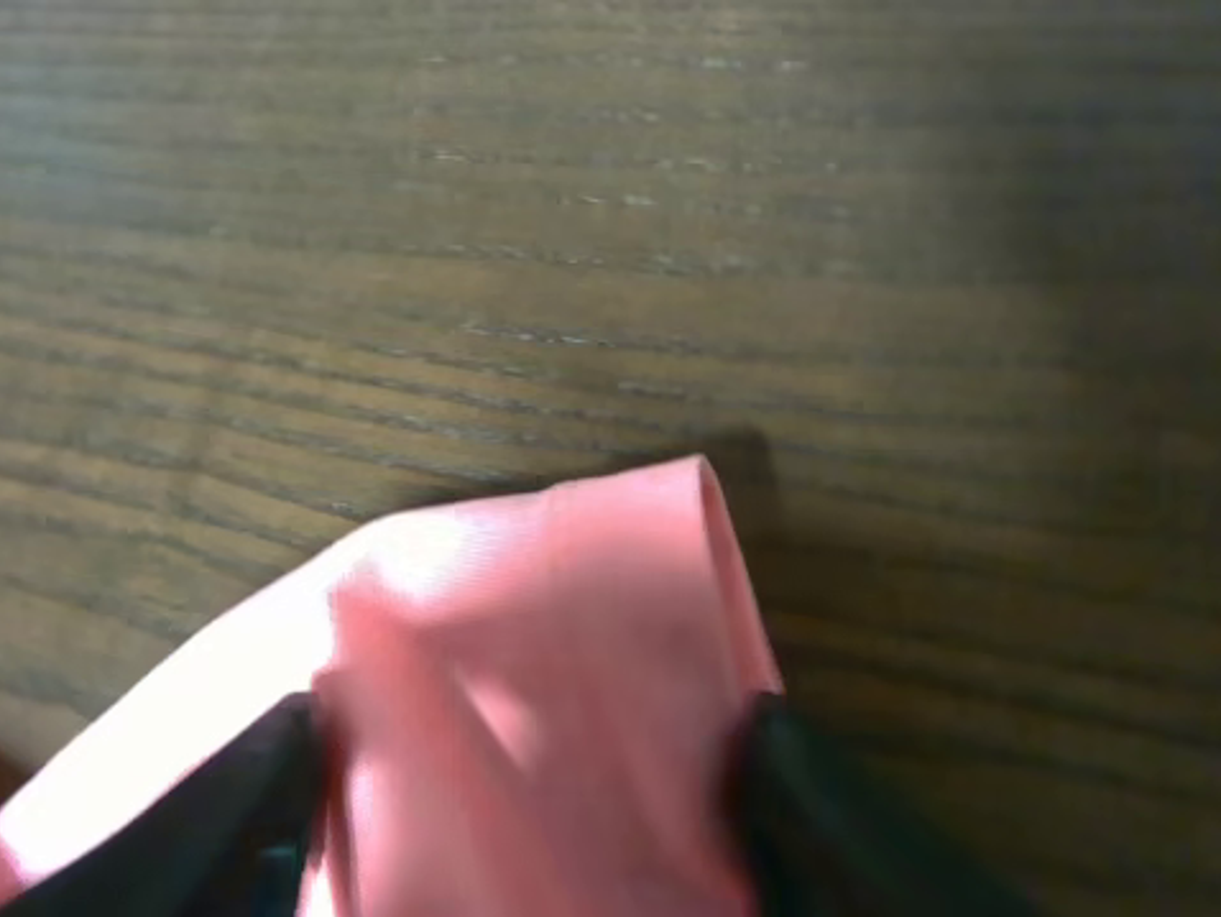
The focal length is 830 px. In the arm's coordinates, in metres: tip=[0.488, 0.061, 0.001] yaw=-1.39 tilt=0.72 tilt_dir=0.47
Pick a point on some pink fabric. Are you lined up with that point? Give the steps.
Pink fabric: pixel (517, 634)
Spot straight below the gripper: (527, 760)
Error right in the image ~ 0.000 m
Error up in the image ~ 0.014 m
Image right, in the arm's axes = (cos(yaw), sin(yaw)) = (cos(-1.39), sin(-1.39)) = (0.180, -0.984)
Image up, in the arm's axes = (-sin(yaw), cos(yaw)) = (0.984, 0.180)
Move = error right * image right + error up * image up = 0.000 * (0.180, -0.984) + 0.014 * (0.984, 0.180) = (0.014, 0.003) m
Goal = tip + move = (0.488, 0.061) + (0.014, 0.003) = (0.502, 0.064) m
Length of the move = sqrt(0.014**2 + 0.003**2) = 0.014 m
Lined up (within 0.02 m)? 0.014 < 0.02, so yes
